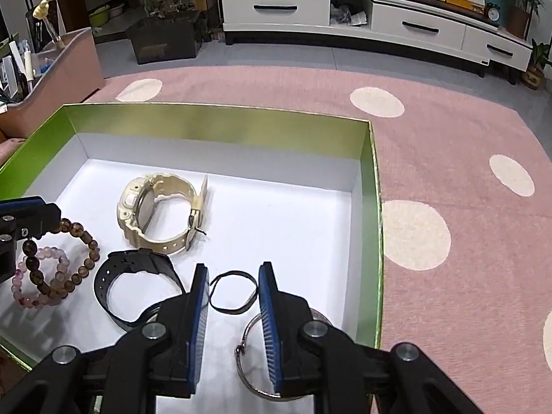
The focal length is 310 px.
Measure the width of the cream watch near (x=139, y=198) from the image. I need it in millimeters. 63 millimeters.
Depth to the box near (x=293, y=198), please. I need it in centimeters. 24.6 centimeters.
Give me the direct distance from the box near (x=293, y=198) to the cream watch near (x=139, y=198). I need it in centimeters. 12.1 centimeters.
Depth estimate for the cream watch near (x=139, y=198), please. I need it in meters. 0.212 meters.
